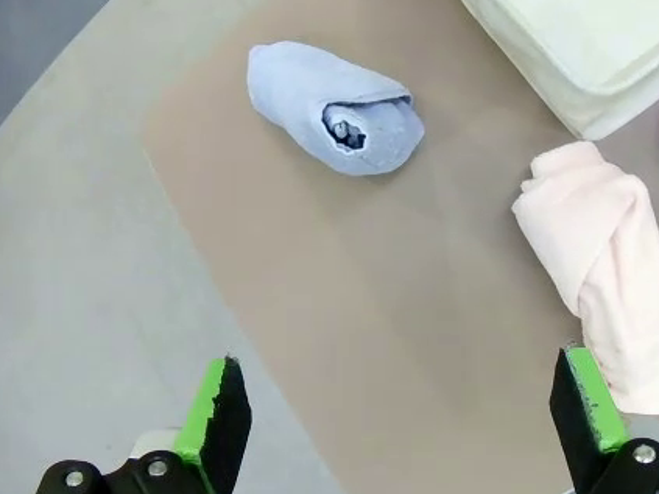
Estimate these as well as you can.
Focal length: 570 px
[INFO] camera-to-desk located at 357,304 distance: 55 cm.
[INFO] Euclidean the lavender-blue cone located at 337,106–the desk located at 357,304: 22 cm.
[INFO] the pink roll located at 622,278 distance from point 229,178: 40 cm.
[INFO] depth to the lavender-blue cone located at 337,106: 39 cm.
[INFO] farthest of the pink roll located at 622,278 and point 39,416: Point 39,416.
